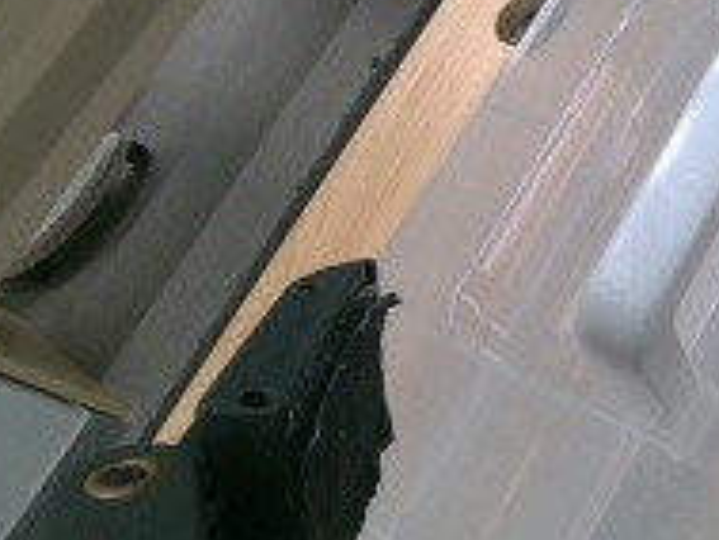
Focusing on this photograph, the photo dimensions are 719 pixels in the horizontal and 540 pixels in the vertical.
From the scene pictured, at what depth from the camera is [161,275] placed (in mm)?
1739

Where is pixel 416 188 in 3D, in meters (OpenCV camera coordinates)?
(0.036, -0.049, 0.503)

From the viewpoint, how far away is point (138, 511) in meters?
0.066

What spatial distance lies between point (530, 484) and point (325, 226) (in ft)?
0.775

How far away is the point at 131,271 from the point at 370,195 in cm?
136.9

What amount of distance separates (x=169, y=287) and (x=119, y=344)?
0.476 ft

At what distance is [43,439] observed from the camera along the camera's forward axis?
150.5 centimetres

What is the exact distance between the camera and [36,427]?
4.893 ft

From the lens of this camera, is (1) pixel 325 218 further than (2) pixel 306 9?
No

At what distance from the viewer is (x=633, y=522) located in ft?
1.057

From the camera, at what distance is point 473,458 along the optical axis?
15.21 inches

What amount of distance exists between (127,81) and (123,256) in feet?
1.682

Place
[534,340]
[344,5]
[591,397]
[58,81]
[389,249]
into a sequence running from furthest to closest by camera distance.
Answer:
[344,5]
[58,81]
[389,249]
[534,340]
[591,397]

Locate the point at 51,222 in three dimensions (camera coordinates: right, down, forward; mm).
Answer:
(-636, -100, 1893)

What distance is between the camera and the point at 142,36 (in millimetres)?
1437

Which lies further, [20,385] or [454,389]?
[20,385]

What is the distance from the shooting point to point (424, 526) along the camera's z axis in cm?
38.7

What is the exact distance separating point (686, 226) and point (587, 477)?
9.56 inches

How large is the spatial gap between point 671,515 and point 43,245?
177.3 cm

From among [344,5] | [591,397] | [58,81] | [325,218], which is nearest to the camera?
[591,397]

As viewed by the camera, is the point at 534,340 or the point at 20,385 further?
the point at 20,385

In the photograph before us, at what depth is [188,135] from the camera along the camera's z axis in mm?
1941

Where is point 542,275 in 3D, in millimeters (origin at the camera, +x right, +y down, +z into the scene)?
(92, 3, 407)
